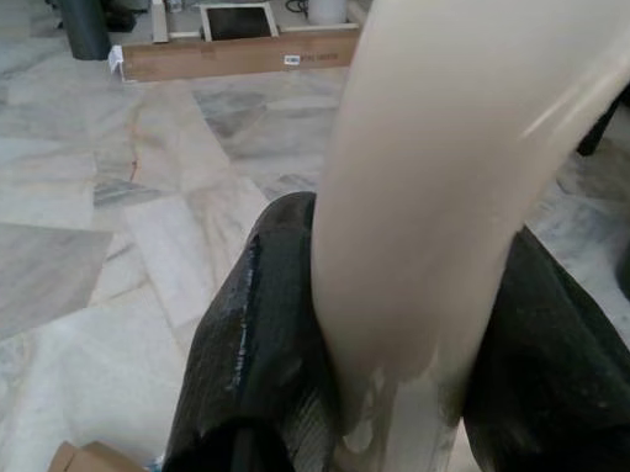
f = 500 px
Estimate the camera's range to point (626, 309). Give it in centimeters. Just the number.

98.0

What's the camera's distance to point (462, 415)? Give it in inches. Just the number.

2.9

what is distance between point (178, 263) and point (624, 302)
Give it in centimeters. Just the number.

89.9

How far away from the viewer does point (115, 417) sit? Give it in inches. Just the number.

31.3

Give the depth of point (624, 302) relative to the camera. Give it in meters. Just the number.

0.993

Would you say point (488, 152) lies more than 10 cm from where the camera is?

no

